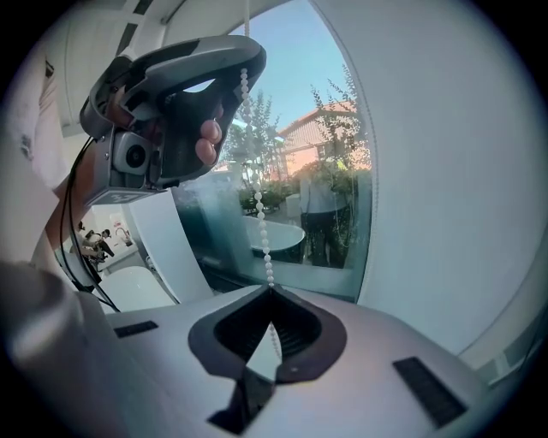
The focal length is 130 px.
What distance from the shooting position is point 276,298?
0.307 ft

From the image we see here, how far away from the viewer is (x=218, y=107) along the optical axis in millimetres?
80

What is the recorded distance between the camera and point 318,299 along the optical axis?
0.077 meters

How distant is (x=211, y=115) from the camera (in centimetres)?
7.9

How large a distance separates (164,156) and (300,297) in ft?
0.538

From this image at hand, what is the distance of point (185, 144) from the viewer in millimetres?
88

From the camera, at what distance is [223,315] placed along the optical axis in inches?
2.42

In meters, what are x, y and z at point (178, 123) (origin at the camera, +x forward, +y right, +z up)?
(0.080, -0.083, 0.083)

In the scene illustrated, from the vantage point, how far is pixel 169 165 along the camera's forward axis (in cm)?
9.4

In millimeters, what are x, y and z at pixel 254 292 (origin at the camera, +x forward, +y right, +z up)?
(90, -15, -55)

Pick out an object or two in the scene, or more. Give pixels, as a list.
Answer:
- chain (261, 223)

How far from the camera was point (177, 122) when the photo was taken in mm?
80
